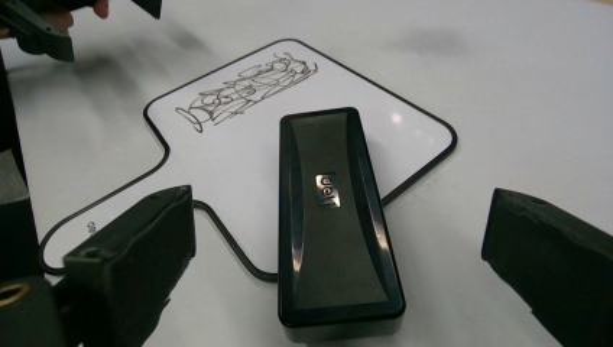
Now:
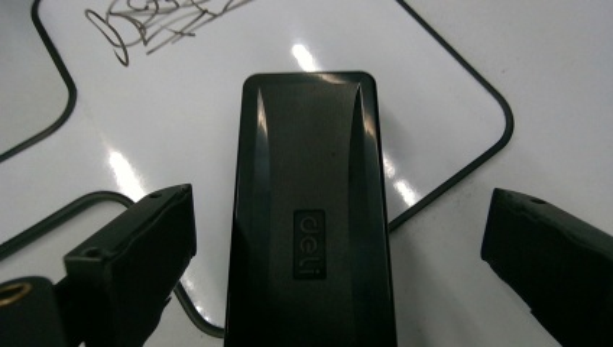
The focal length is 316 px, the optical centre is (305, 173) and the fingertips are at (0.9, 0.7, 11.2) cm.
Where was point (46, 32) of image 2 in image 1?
[152, 121]
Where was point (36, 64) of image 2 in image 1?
[143, 140]
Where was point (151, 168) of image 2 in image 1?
[220, 186]
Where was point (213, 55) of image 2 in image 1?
[256, 121]
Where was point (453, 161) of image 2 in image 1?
[419, 160]
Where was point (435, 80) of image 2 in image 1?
[401, 119]
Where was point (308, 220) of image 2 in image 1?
[325, 177]
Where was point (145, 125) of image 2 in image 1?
[214, 162]
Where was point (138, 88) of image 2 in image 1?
[209, 144]
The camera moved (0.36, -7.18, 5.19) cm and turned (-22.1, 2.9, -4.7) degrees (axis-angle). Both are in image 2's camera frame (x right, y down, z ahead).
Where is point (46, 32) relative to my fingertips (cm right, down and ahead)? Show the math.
Same point in image 1: (152, 121)
Lens distortion: small
Corrected for the turn = (152, 121) rotated by (22.1, -2.9, 4.7) degrees = (115, -41)
Disparity in y = -41 - 32 = -73 px
Pixels from centre = -41 - 173 = -214 px
Depth = (focal length * move down - pixels from centre * move ahead) / disparity = (316 * (-7.18) - (-214) * 5.19) / (-73) = (-2268.88 - (-1110.66)) / (-73) = -1158.22 / (-73) = 15.9 cm
Right of the camera: about -13.2 cm
Down from the camera: about -7.2 cm
From the fingertips = (right, down, depth) - fingertips = (-13.2, -7.2, 15.9) - (0.9, 0.7, 11.2) = (-14.1, -7.9, 4.7) cm
Is that point where the fingertips would close? no
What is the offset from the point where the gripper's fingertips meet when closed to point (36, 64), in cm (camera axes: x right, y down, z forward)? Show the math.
Same point in image 1: (143, 140)
Lens distortion: small
Corrected for the turn = (143, 140) rotated by (22.1, -2.9, 4.7) degrees = (107, -16)
Disparity in y = -16 - 64 = -80 px
Pixels from centre = -16 - 173 = -189 px
Depth = (focal length * move down - pixels from centre * move ahead) / disparity = (316 * (-7.18) - (-189) * 5.19) / (-80) = (-2268.88 - (-980.91)) / (-80) = -1287.97 / (-80) = 16.1 cm
Right of the camera: about -13.9 cm
Down from the camera: about -5.6 cm
From the fingertips = (right, down, depth) - fingertips = (-13.9, -5.6, 16.1) - (0.9, 0.7, 11.2) = (-14.8, -6.3, 4.9) cm
Is that point where the fingertips would close? no
